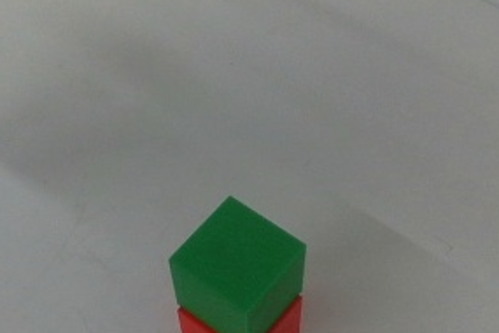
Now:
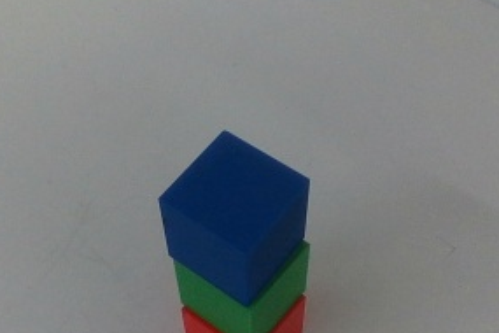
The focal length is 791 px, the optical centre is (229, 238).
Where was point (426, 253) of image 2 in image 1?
[424, 253]
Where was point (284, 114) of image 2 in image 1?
[282, 114]
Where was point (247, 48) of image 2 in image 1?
[245, 47]
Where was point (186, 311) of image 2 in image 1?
[183, 312]
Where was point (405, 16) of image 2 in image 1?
[403, 15]
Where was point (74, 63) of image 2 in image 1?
[71, 63]
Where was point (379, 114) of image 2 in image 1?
[377, 114]
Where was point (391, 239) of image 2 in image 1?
[389, 239]
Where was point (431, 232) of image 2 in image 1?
[429, 232]
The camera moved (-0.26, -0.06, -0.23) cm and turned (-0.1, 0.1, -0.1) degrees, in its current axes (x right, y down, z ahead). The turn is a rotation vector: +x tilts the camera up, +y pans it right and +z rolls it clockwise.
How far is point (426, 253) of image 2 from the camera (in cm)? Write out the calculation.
Match in image 1: (424, 253)
Lens distortion: small
Corrected for the turn = (424, 253) rotated by (0.1, -0.1, 0.1) degrees = (423, 252)
Shift in x = 423 - 426 = -3 px, too small to triangulate
Depth by eye ~ 51.6 cm
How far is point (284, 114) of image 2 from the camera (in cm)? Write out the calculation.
Match in image 1: (282, 114)
Lens distortion: small
Corrected for the turn = (282, 114) rotated by (0.1, -0.1, 0.1) degrees = (281, 113)
Shift in x = 281 - 284 = -3 px, too small to triangulate
Depth by eye ~ 56.3 cm
